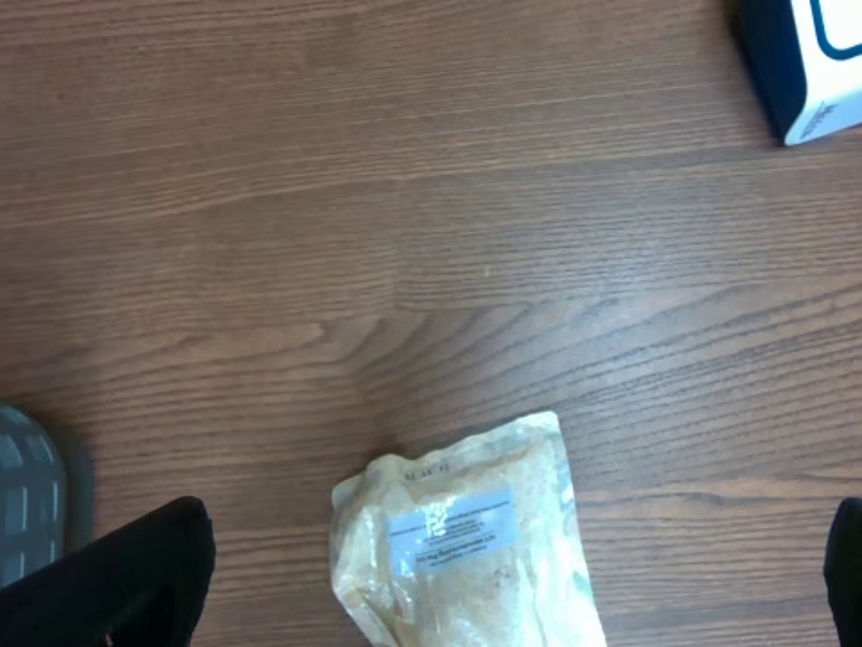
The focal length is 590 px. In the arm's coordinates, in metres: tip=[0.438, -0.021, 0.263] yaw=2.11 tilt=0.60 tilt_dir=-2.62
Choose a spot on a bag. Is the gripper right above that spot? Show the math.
Bag: pixel (458, 554)
Spot straight below the gripper: (501, 443)
Error right in the picture ≈ -0.023 m
Error up in the picture ≈ -0.061 m
Picture right, in the arm's axes = (cos(yaw), sin(yaw)) = (cos(2.11), sin(2.11)) = (-0.513, 0.858)
Picture up, in the arm's axes = (-sin(yaw), cos(yaw)) = (-0.858, -0.513)
Move = error right × picture right + error up × picture up = -0.023 × (-0.513, 0.858) + (-0.061) × (-0.858, -0.513) = (0.064, 0.012) m
New position = tip + move = (0.438, -0.021) + (0.064, 0.012) = (0.502, -0.009) m
Distance to move = √(0.064² + 0.012²) = 0.065 m
Lined up (within 0.02 m)? 0.065 ≥ 0.02, so no
